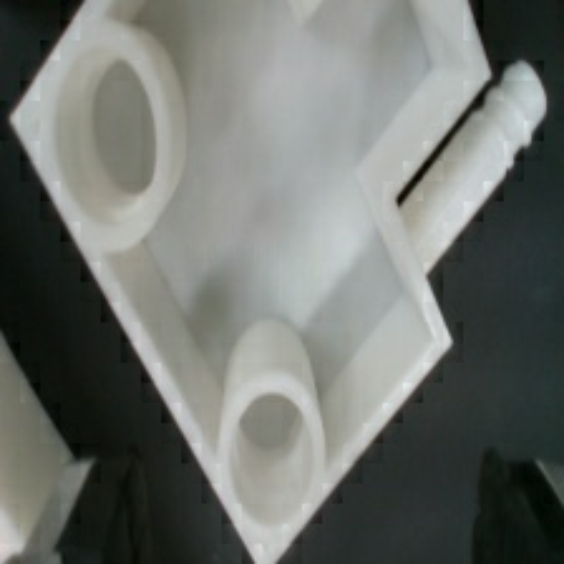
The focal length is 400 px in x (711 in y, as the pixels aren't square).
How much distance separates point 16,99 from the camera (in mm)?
125

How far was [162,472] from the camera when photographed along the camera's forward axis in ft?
0.492

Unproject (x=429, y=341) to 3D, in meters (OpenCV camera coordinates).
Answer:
(0.042, 0.011, 0.118)

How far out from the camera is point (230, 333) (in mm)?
141

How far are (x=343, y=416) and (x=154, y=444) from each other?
7.0 cm

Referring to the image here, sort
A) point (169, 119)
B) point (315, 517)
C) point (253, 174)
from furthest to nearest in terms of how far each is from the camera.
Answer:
1. point (315, 517)
2. point (253, 174)
3. point (169, 119)

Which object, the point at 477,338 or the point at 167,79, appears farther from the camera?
the point at 477,338

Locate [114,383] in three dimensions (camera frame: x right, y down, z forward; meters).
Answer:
(-0.061, 0.021, 0.143)

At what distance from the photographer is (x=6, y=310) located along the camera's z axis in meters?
0.135

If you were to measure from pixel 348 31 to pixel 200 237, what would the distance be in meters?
0.062

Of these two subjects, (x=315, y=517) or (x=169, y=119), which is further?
(x=315, y=517)

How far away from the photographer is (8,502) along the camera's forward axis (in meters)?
0.119

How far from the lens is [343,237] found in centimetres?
13.8

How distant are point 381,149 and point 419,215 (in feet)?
0.054

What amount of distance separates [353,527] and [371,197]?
7.9 cm

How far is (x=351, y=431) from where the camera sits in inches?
4.85

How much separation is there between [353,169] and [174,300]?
0.066 meters

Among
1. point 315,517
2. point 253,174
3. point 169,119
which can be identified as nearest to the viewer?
point 169,119

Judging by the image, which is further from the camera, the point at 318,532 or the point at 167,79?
the point at 318,532

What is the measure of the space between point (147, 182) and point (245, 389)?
0.169 feet

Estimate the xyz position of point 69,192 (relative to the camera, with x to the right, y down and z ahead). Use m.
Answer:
(-0.056, -0.012, 0.104)

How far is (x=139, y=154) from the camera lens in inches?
5.09

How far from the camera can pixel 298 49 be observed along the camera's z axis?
127 millimetres
